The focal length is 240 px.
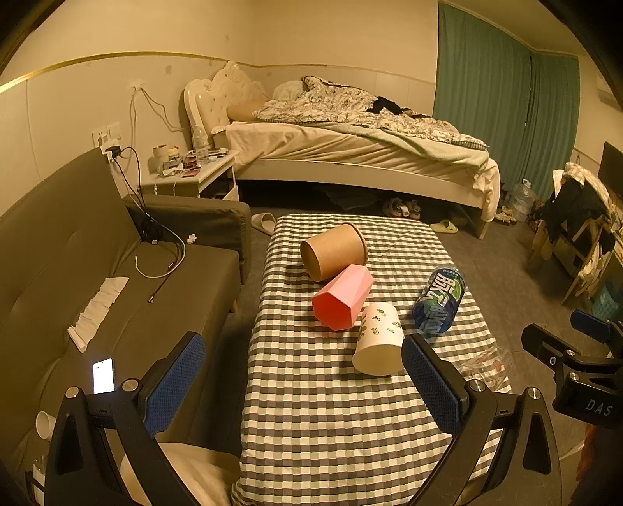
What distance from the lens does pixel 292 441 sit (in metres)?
0.22

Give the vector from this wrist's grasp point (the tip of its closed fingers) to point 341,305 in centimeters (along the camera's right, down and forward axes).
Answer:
(5.0, 1.5, 17.1)

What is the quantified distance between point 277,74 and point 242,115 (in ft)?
4.41

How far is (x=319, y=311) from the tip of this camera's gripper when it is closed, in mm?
205

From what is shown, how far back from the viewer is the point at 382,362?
0.26 m

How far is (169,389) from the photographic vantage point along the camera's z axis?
7.1cm

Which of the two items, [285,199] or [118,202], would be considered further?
[285,199]

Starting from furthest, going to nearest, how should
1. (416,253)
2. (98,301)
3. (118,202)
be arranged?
(118,202), (98,301), (416,253)

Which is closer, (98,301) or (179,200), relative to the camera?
(98,301)

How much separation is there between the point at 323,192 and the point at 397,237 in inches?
53.98

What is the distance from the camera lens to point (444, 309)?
11.13 inches

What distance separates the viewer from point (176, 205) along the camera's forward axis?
76.8 cm

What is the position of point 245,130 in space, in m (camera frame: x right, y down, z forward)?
(-0.344, -0.824, 1.258)

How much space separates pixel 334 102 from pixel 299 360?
1845 mm

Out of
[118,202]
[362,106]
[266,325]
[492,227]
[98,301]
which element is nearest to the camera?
[266,325]

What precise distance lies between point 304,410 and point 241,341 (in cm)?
68.3

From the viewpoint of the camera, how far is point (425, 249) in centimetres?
48.3

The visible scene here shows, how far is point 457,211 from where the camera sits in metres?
1.61

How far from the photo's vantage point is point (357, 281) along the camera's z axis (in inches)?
13.18

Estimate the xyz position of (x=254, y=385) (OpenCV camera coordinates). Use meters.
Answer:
(-0.059, 0.147, 0.269)

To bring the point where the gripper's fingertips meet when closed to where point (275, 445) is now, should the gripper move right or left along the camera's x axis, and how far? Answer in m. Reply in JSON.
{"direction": "left", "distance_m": 0.030}

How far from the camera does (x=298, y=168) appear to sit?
4.437 ft

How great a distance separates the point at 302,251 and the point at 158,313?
469 millimetres

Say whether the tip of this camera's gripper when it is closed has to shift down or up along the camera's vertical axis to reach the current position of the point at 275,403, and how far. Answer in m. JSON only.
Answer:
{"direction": "down", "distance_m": 0.128}

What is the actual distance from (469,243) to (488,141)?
2.07m

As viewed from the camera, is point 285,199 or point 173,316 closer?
point 173,316

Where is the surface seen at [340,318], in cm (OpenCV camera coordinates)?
(5.1, 7.0, 31.4)
